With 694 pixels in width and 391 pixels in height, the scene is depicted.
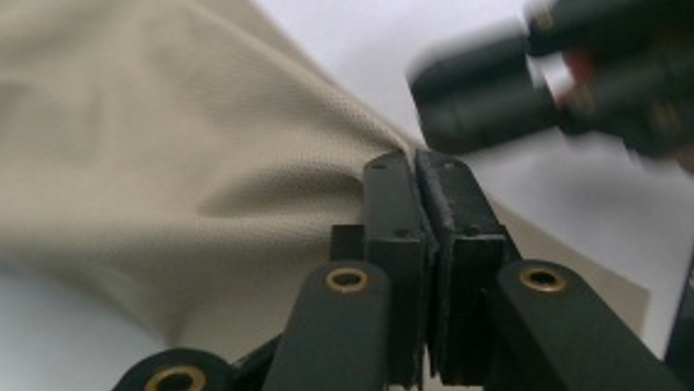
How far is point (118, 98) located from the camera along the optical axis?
0.190 meters

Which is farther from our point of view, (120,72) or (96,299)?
(120,72)

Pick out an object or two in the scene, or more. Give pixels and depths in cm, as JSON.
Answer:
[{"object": "trousers", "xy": [81, 118], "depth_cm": 18.3}]

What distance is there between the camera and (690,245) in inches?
10.18

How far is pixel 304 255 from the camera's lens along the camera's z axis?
16.6 cm

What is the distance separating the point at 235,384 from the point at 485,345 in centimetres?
4.2

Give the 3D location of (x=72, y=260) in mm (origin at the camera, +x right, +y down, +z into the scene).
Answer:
(-77, 18, 150)

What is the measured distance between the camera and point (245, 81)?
7.64 inches

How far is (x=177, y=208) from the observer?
0.172 meters

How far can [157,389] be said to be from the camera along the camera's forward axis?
5.9 cm

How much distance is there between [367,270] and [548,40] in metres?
0.126

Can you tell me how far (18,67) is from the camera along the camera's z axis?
0.181 metres

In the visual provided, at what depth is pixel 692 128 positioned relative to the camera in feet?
0.464

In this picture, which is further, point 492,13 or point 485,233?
point 492,13

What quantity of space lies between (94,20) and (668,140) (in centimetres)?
19.9

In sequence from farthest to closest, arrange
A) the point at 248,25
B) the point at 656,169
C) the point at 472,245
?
the point at 656,169, the point at 248,25, the point at 472,245

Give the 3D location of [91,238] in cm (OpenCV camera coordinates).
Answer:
(-7.2, 1.2, 15.0)

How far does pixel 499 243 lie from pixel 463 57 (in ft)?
0.352
